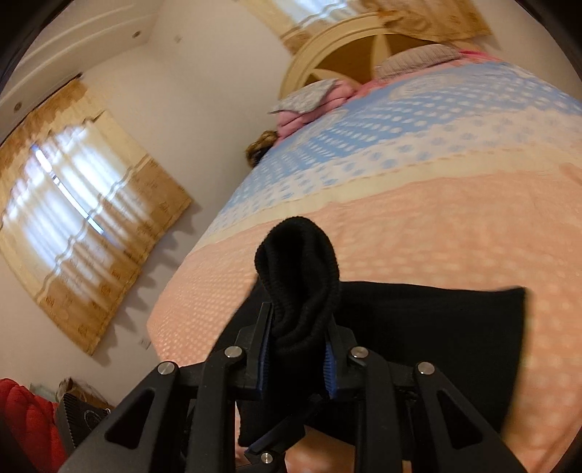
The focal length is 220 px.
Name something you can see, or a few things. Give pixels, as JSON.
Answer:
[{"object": "pants", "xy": [429, 328]}]

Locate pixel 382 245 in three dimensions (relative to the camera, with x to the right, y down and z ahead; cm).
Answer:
(10.2, -0.6, 24.1)

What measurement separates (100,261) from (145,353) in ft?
2.644

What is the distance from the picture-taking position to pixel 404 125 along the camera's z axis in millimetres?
430

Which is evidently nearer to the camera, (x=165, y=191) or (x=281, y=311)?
(x=281, y=311)

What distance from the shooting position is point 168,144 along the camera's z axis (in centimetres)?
157.6

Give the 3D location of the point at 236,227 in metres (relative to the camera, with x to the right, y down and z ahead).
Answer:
(-0.174, -0.070, 0.679)

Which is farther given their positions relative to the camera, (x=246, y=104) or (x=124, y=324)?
(x=246, y=104)

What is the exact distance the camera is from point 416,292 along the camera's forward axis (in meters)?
0.166

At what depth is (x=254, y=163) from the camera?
1.855m

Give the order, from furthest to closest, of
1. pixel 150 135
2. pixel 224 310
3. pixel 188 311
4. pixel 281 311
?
1. pixel 150 135
2. pixel 188 311
3. pixel 224 310
4. pixel 281 311

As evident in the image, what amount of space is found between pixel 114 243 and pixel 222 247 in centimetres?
124.5

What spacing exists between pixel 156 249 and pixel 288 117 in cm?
136.8

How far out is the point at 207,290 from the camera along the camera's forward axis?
51.4cm

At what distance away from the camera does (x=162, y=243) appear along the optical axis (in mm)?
1555

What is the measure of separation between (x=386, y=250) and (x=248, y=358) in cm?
20.2

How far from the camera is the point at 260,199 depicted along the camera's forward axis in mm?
709

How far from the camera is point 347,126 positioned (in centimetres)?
70.2
